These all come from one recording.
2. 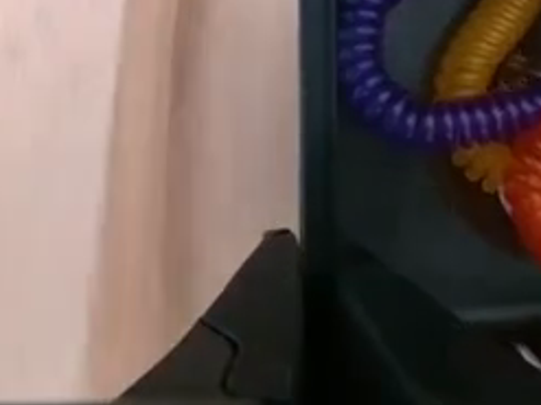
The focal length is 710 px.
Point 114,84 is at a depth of 17.3 centimetres.
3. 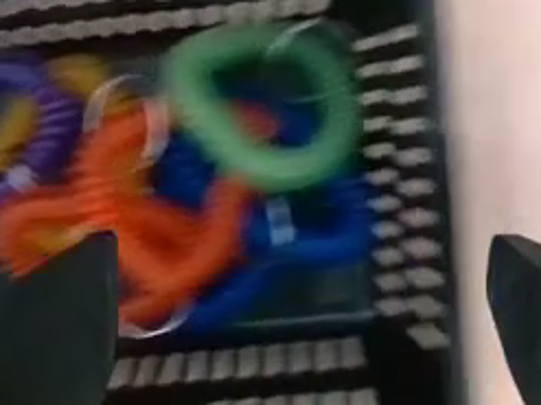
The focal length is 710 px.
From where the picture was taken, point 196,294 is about 19.4 centimetres away.
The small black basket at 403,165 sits 17.4 centimetres from the camera.
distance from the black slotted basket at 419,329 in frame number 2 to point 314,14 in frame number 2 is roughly 3.9 centimetres
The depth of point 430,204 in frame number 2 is 16.4 centimetres.
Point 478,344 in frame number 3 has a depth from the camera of 21.0 centimetres.
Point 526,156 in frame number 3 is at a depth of 20.0 centimetres.
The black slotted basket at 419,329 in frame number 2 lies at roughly 7.5 centimetres from the camera.
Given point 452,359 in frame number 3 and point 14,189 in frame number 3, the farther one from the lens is point 14,189 in frame number 3.
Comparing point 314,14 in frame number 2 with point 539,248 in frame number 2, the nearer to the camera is point 314,14 in frame number 2.
